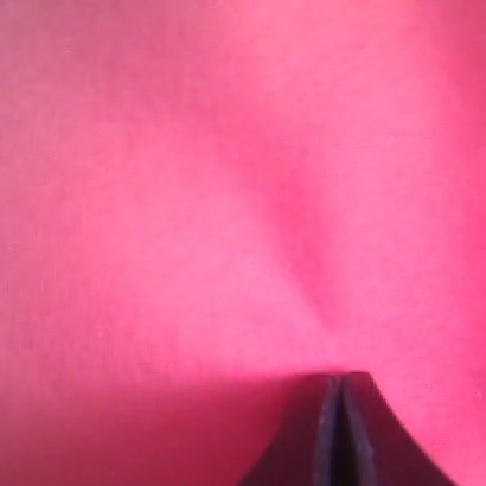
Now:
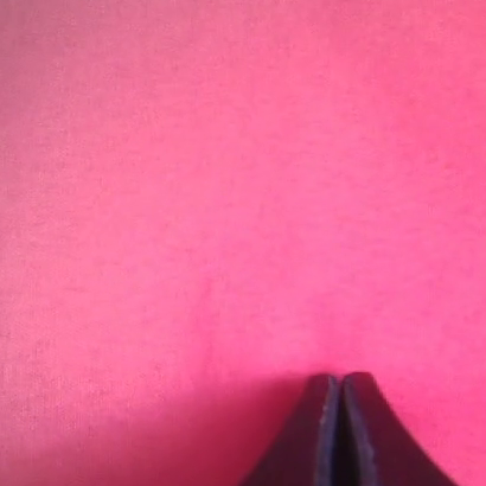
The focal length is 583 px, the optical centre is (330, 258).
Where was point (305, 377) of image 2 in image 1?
moved
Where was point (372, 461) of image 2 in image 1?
on the gripper
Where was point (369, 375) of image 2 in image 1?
moved
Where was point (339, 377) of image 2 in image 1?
moved
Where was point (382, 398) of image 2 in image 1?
on the gripper
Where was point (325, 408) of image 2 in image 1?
on the gripper
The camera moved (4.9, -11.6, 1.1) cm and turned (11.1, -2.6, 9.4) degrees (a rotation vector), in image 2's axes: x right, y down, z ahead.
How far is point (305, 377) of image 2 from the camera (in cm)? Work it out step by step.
Same point in image 1: it moved, so can't triangulate
Depth by eye: about 11.4 cm
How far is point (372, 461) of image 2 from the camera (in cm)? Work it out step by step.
Same point in image 1: it moves with the camera, so can't triangulate
Depth by eye: about 8.4 cm
